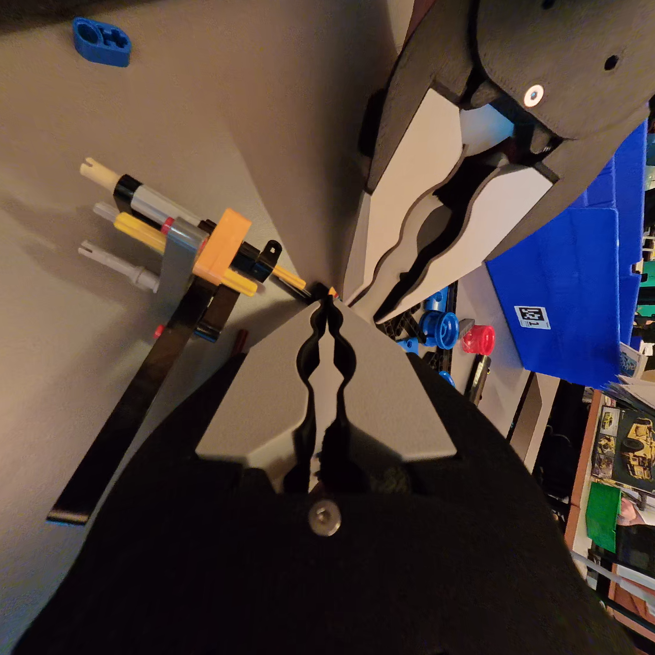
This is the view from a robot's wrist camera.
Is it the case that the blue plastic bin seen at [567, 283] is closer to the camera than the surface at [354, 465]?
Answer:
No.
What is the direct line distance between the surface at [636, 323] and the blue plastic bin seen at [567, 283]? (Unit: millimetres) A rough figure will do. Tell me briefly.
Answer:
Somewhere around 2256 mm.
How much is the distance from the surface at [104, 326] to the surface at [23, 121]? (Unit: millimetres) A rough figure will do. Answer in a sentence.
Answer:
My estimate is 67 mm.
